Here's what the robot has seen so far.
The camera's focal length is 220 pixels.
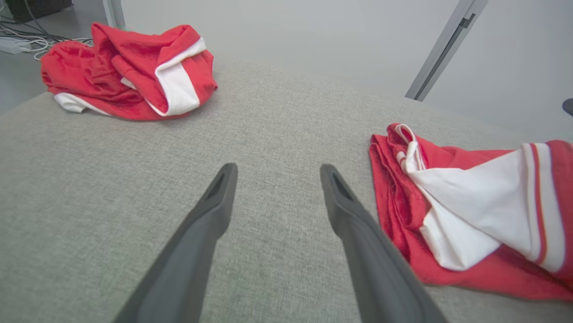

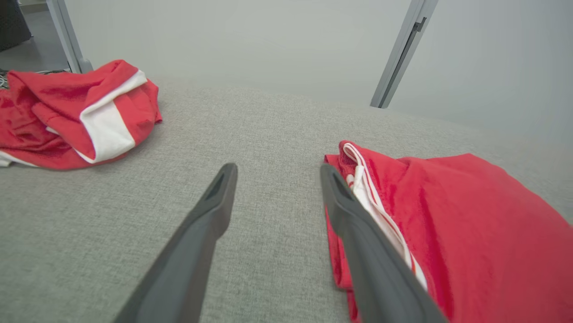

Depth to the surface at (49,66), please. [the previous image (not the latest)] About 203 mm
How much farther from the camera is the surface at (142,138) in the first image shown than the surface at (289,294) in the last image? 62 mm
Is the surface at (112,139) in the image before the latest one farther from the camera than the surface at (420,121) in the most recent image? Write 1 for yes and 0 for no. 0
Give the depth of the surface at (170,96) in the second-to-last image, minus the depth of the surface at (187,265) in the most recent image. 140 mm
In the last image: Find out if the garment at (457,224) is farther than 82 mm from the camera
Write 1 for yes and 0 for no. 1
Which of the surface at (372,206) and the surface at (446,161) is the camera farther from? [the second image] The surface at (446,161)
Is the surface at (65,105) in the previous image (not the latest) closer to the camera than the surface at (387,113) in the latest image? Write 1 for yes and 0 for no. 1
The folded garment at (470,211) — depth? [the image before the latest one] About 158 mm
